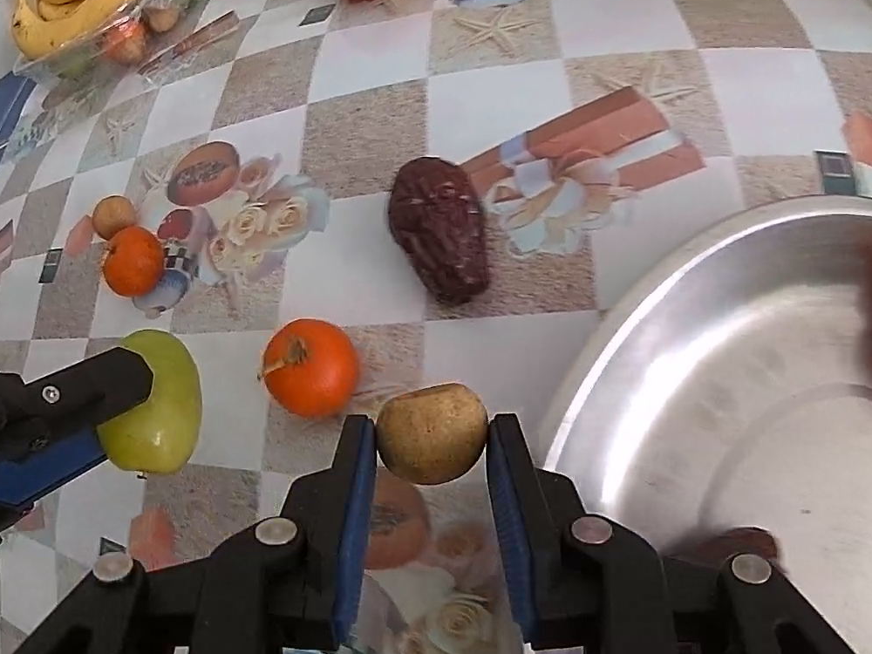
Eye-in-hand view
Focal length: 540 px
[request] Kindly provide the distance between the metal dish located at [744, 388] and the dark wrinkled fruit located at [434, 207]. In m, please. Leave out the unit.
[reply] 0.132
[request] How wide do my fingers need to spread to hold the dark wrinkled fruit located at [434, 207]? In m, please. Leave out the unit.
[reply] 0.033
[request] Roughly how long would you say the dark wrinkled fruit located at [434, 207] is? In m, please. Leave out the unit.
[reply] 0.057
